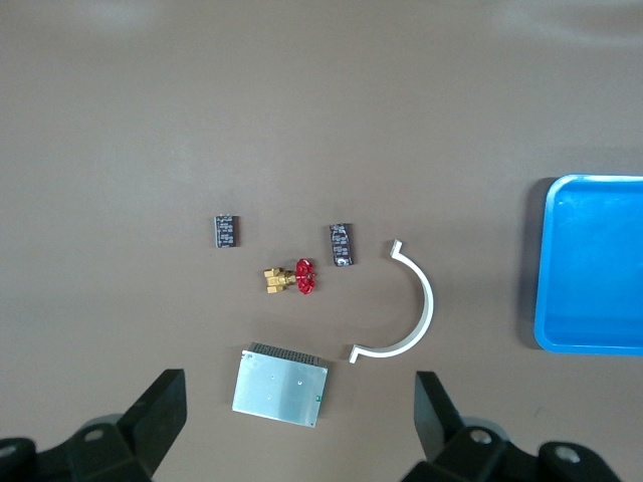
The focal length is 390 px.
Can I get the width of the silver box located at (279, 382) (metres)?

approx. 0.129 m

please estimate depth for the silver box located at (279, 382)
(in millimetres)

approx. 579 mm

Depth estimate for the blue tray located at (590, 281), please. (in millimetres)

approx. 589 mm

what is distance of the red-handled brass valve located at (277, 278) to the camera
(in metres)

approx. 0.577 m

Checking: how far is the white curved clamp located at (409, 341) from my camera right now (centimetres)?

approx. 58.3 cm

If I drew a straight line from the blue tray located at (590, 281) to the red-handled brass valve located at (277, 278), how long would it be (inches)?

approx. 18.7 in

